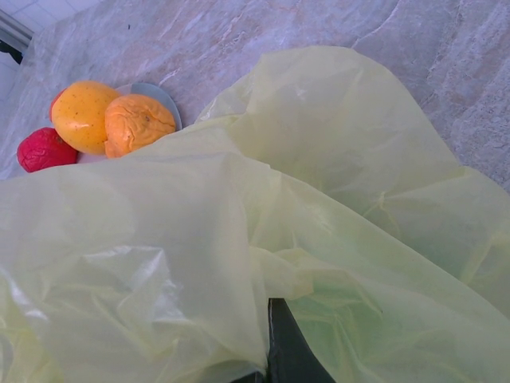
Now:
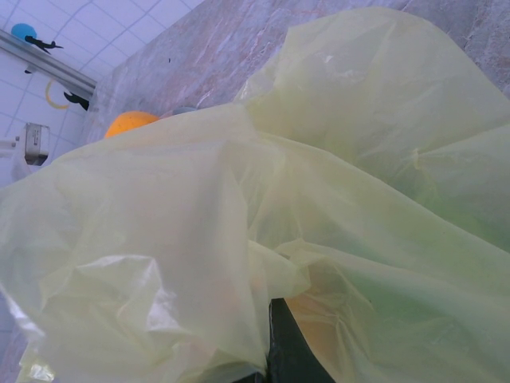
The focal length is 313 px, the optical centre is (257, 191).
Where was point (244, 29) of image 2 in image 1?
[217, 11]
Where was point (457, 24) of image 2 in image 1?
[423, 54]
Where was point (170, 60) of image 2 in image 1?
[129, 26]
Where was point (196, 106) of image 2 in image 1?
[158, 84]
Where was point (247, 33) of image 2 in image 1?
[220, 16]
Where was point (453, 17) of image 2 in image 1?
[419, 47]
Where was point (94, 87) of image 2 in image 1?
[30, 38]
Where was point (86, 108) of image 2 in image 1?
[19, 61]
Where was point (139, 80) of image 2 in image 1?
[91, 42]
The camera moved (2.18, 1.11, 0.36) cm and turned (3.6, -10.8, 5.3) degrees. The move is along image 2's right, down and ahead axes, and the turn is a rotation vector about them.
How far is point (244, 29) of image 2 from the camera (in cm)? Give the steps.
In image 1: (217, 11)
Lens distortion: small
With the camera's turn undone = (217, 11) rotated by (-3.6, 10.8, -5.3) degrees = (262, 40)
Shift in x = 262 − 244 = 18 px
Pixels from centre = 262 − 257 = 5 px
Depth = (focal length × move right − pixels from centre × move ahead) / shift = (313 × 2.18 − 5 × 0.36) / 18 = (682.34 − 1.8) / 18 = 680.54 / 18 = 37.8 cm
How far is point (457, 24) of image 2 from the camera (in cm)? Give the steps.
In image 1: (423, 54)
Lens distortion: small
With the camera's turn undone = (423, 54) rotated by (-3.6, 10.8, -5.3) degrees = (487, 43)
Shift in x = 487 − 457 = 30 px
Pixels from centre = 487 − 257 = 230 px
Depth = (focal length × move right − pixels from centre × move ahead) / shift = (313 × 2.18 − 230 × 0.36) / 30 = (682.34 − 82.8) / 30 = 599.54 / 30 = 20.0 cm
